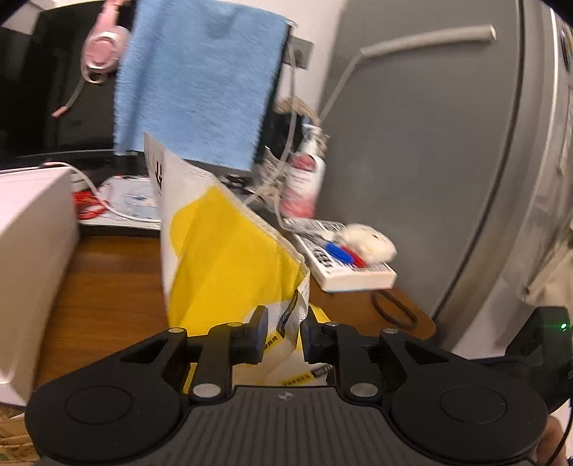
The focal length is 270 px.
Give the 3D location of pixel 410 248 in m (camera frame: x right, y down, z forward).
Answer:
(0.193, -0.003, 0.385)

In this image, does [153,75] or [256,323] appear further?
[153,75]

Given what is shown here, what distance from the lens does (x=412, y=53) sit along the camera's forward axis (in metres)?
0.323

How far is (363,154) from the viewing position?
48.1 centimetres

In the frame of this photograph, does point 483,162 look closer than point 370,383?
No

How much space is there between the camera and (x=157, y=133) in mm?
447

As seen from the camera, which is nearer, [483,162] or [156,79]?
[483,162]

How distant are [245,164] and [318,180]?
0.166m

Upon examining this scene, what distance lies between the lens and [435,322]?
331mm

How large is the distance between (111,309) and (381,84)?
0.546m

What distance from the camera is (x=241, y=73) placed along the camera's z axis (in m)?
0.450

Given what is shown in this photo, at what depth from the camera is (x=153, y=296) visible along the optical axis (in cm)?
27.0

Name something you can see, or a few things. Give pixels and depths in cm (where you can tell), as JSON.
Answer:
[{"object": "pump bottle", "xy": [304, 179], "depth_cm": 50.1}, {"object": "wooden table", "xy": [115, 287], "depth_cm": 26.3}, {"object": "white box", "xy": [32, 251]}, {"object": "white plush toy", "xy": [369, 240], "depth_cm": 37.4}, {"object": "book", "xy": [351, 269], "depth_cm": 35.7}, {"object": "blue towel", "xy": [197, 82], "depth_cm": 42.3}]

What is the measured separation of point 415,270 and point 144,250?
1.312ft

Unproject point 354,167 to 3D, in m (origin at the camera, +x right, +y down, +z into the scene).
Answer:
(0.135, -0.169, 0.510)

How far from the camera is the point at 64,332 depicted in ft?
0.604

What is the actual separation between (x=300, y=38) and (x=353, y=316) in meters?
0.687

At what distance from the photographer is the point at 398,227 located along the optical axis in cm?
40.9
